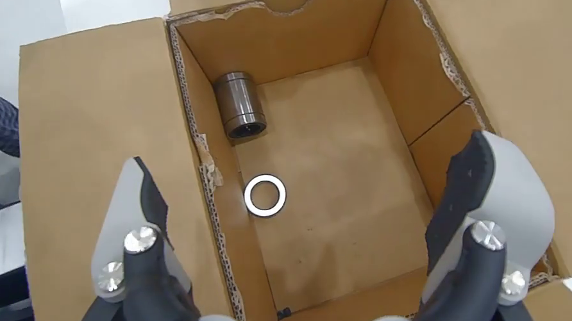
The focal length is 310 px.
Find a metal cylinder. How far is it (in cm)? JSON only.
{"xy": [240, 107], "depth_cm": 35.5}
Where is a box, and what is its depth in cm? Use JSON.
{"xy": [376, 63], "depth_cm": 40.2}
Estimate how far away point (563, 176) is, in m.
0.216
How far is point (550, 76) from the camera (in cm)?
23.0
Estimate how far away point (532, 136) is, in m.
0.228
